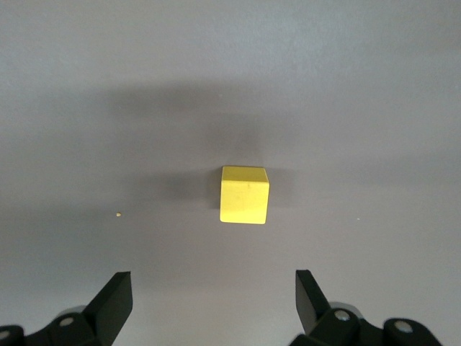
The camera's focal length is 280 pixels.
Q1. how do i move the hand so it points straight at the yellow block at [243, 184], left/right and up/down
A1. right: 2.3 cm, then up: 3.6 cm

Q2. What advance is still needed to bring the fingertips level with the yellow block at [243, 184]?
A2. 11.9 cm

